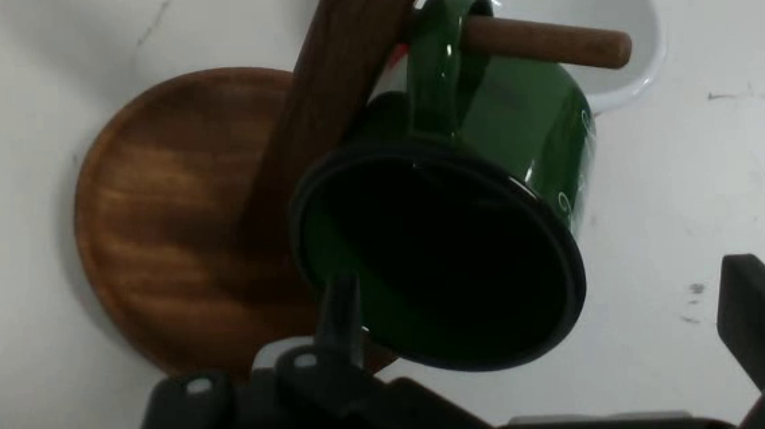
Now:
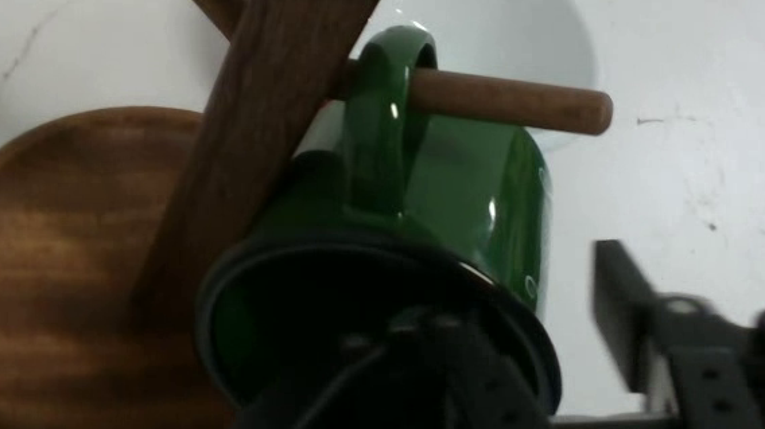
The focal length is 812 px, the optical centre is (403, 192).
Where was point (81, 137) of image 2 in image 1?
[201, 90]
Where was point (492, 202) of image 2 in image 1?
[534, 133]
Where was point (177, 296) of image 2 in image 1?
[275, 218]
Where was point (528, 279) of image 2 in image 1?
[561, 194]
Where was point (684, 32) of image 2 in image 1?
[763, 14]
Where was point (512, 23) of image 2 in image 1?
[582, 0]
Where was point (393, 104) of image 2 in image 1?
[449, 44]
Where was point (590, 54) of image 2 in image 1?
[654, 27]
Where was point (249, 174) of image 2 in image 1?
[335, 106]
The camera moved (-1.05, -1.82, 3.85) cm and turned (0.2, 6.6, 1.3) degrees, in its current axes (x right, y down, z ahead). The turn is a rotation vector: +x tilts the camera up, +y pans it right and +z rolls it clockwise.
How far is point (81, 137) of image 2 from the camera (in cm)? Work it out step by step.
Match in image 1: (201, 90)
Lens distortion: small
Corrected for the turn = (201, 90) rotated by (-0.2, -6.6, -1.3) degrees = (96, 95)
Parallax in y = 95 - 137 = -42 px
Pixels from centre = 95 - 192 = -97 px
Depth = (focal length * move down - pixels from centre * move ahead) / parallax = (812 * (-1.82) - (-97) * 3.85) / (-42) = (-1477.84 - (-373.45)) / (-42) = -1104.39 / (-42) = 26.3 cm
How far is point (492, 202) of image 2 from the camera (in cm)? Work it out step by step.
Match in image 1: (534, 133)
Lens distortion: small
Corrected for the turn = (534, 133) rotated by (-0.2, -6.6, -1.3) degrees = (438, 135)
Parallax in y = 135 - 202 = -67 px
Pixels from centre = 135 - 192 = -57 px
Depth = (focal length * move down - pixels from centre * move ahead) / parallax = (812 * (-1.82) - (-57) * 3.85) / (-67) = (-1477.84 - (-219.45)) / (-67) = -1258.39 / (-67) = 18.8 cm
